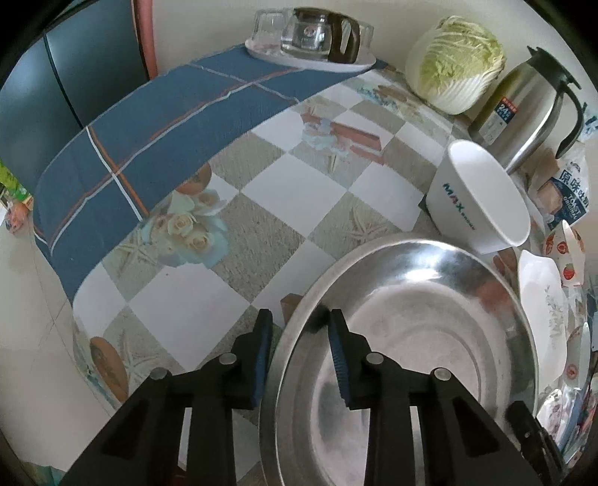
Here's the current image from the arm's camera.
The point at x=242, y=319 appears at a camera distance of one hundred forty-two millimetres.
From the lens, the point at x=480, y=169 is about one hundred seventy-five millimetres away.
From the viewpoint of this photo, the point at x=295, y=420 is one hundred four millimetres away.
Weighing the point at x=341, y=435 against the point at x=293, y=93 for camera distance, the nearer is the point at x=341, y=435.
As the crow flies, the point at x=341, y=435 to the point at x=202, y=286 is one hundred thirty-three millimetres.
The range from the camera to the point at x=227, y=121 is two hundred twelve millimetres.
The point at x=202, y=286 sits one hundred forty-six millimetres from the camera.
